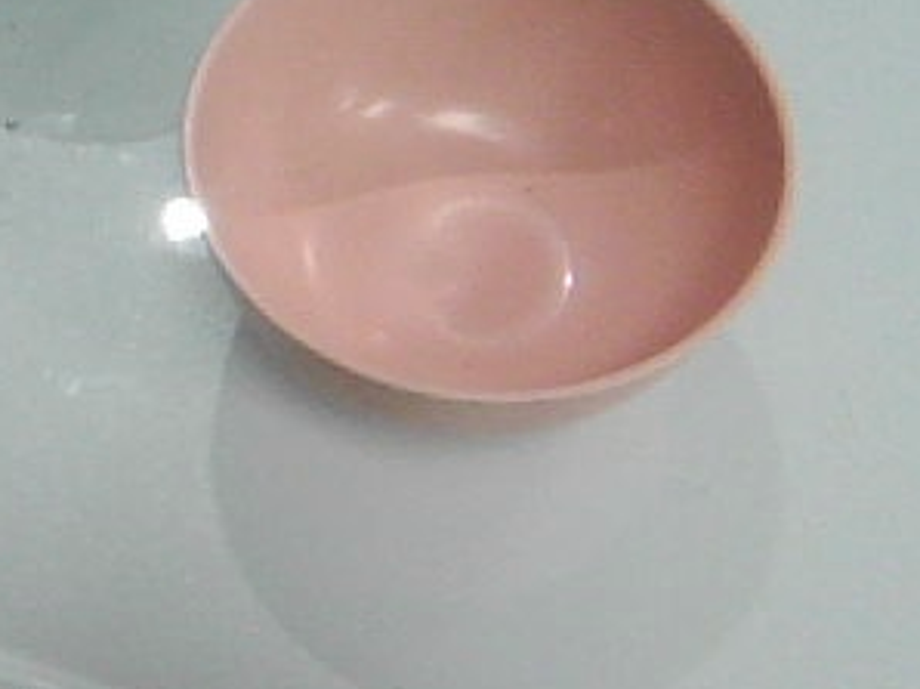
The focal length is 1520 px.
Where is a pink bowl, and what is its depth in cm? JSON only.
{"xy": [489, 146], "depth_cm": 39.4}
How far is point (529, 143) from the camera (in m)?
0.395
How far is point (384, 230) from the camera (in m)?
0.390
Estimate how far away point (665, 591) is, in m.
0.352
